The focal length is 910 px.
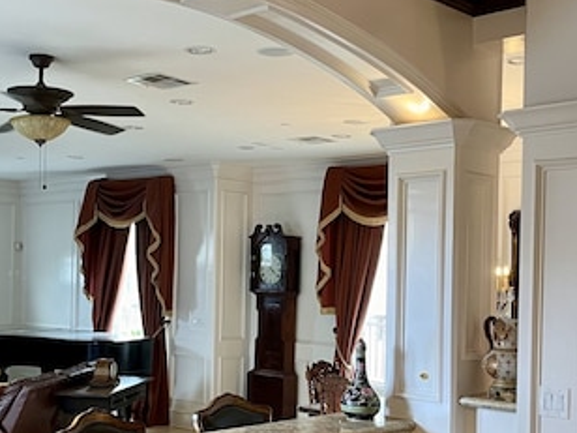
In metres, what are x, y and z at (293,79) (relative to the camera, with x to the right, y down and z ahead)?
(0.03, -0.82, 5.59)

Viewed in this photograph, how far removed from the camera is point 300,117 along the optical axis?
6893mm

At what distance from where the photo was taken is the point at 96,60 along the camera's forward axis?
17.1ft

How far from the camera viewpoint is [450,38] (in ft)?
13.0

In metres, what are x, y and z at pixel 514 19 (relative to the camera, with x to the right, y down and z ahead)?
(0.95, -0.83, 3.96)

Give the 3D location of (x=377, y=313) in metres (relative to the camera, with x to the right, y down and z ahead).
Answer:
(0.87, 0.96, 8.98)

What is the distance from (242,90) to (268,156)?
3.29 metres

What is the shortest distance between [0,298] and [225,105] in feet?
20.7

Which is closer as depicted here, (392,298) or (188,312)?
(392,298)

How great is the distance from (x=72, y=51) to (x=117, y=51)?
9.7 inches

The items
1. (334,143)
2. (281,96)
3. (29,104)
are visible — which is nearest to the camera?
(29,104)

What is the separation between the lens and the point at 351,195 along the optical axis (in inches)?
349

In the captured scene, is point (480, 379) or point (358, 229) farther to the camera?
point (358, 229)

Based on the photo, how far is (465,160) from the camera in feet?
13.0

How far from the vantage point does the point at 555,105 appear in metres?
3.63

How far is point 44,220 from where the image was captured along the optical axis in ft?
37.9

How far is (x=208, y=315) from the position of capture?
9.62m

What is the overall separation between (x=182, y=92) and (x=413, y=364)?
112 inches

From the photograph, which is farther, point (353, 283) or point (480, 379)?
point (353, 283)

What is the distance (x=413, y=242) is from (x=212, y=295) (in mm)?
5768

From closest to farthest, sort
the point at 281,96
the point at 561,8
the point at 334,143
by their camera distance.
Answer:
the point at 561,8
the point at 281,96
the point at 334,143

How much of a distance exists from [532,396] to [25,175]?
28.5ft

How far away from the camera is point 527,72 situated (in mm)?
3793
